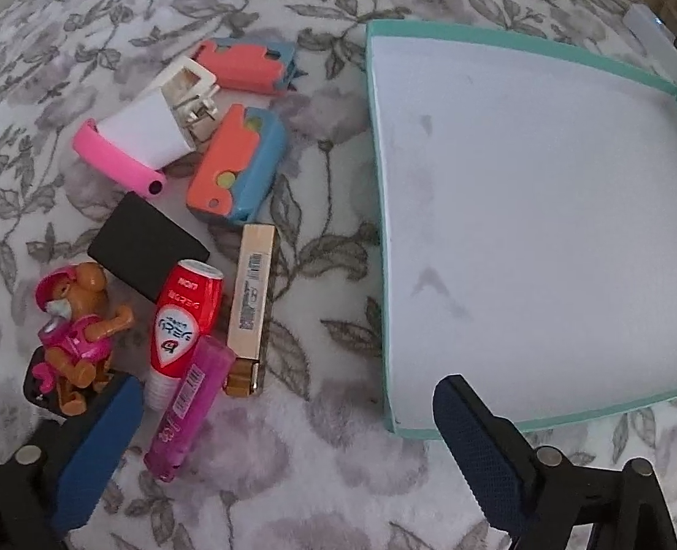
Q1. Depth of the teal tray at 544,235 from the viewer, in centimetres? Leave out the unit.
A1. 18.8

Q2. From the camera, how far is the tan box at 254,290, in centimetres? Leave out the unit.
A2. 16.6

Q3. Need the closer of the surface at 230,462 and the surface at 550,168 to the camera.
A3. surface at 230,462

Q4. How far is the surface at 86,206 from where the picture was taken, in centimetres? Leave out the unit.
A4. 20.2

